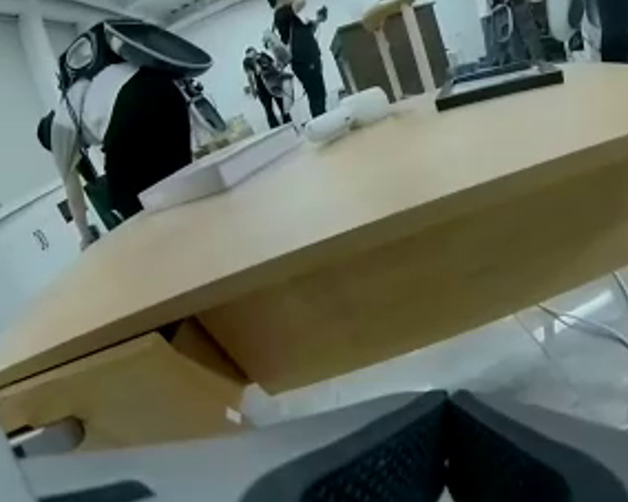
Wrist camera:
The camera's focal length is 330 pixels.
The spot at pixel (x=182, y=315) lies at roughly 8.5 inches from the camera.
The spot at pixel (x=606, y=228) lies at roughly 6.8 inches from the camera.
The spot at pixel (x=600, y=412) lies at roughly 13.7 inches from the camera.
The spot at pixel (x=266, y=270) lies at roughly 7.6 inches from the camera.
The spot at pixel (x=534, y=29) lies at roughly 114.7 inches from the camera.
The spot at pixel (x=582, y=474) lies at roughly 2.1 inches from the camera.
